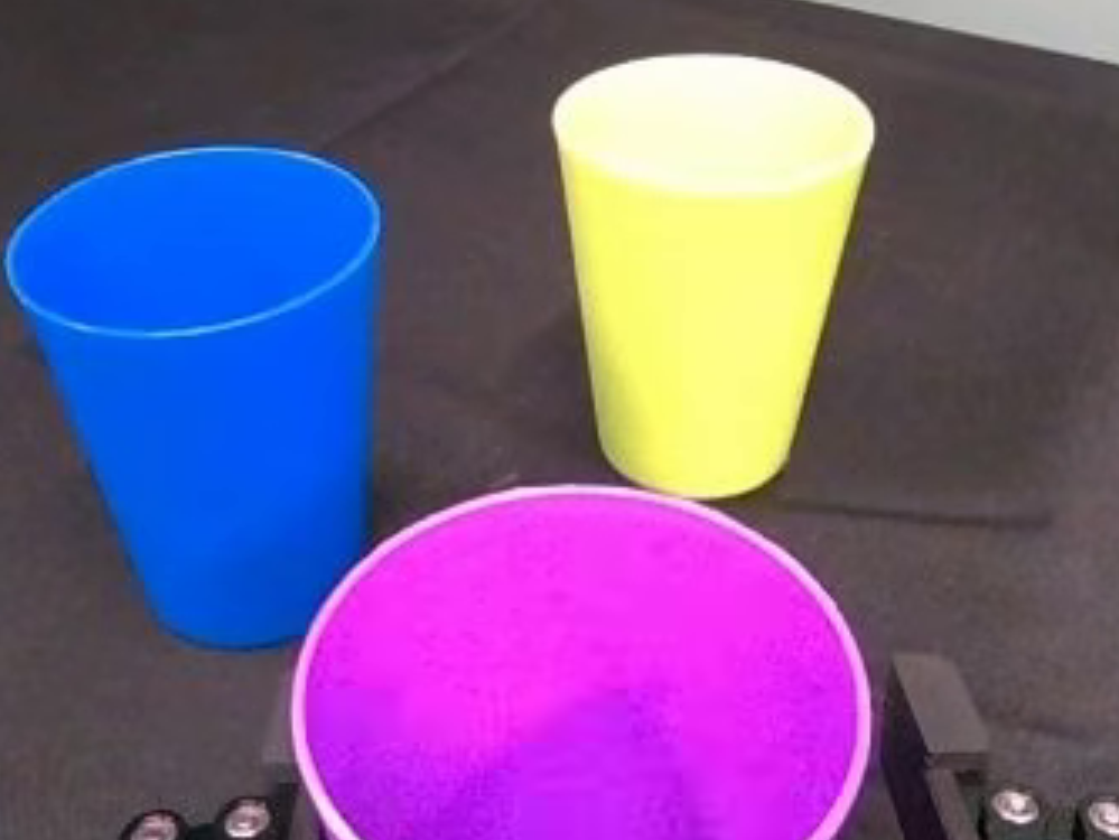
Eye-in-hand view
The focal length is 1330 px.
(1) Could you estimate how far the purple cup seen at <583, 710> is from the camera, in centimeters?
Solution: The camera is 19.4 cm from the purple cup seen at <583, 710>.
(2) I'm about to grab the blue cup seen at <196, 283>. How wide is it, in centimeters?
Solution: Just about 5.4 cm.
(3) Report the longest visible dimension of the blue cup seen at <196, 283>. (Unit: centimeters)
Solution: About 9.3 cm, I think.
